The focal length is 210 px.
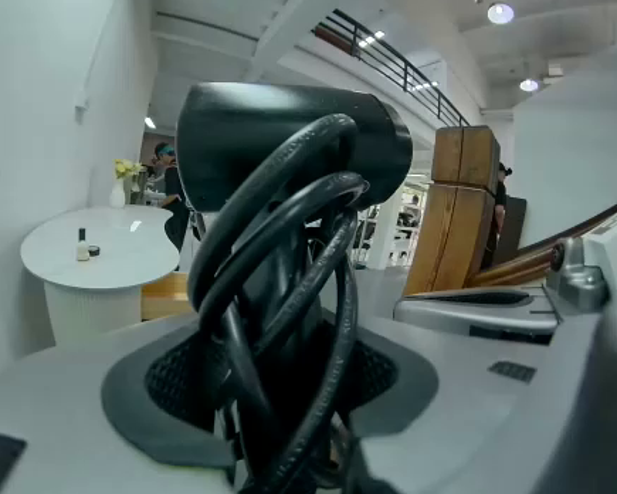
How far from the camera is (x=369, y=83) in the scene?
7.653 feet

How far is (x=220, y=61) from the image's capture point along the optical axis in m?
1.973

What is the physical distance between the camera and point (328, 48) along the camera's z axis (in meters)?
1.839

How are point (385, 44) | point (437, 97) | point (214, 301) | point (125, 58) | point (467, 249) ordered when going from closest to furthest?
1. point (214, 301)
2. point (467, 249)
3. point (125, 58)
4. point (385, 44)
5. point (437, 97)

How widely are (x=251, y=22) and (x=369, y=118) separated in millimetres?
2376

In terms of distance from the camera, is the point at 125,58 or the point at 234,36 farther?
the point at 234,36

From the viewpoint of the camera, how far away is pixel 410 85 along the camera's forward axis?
3169 mm

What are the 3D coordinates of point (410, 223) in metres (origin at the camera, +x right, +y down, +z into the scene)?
(2.065, -0.420, 4.230)

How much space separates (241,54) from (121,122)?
1403mm

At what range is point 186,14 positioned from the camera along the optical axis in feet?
3.484

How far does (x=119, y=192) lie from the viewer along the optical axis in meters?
0.969

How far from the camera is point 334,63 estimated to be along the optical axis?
1.977 meters

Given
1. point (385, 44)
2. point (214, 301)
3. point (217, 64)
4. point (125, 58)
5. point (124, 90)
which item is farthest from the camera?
point (385, 44)

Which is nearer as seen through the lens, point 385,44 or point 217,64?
point 217,64

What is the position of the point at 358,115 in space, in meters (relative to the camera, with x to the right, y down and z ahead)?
(0.029, -0.068, 0.101)

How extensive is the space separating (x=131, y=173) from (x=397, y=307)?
1508mm

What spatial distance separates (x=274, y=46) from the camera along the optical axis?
143.3 cm

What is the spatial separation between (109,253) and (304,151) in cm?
77.3

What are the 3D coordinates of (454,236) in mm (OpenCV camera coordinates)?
(379, -16, 523)

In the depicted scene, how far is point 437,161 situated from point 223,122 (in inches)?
23.94

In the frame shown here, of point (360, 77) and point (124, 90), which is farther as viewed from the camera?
point (360, 77)

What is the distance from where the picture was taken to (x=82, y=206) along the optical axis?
2.751ft

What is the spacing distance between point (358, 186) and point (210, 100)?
0.277 ft
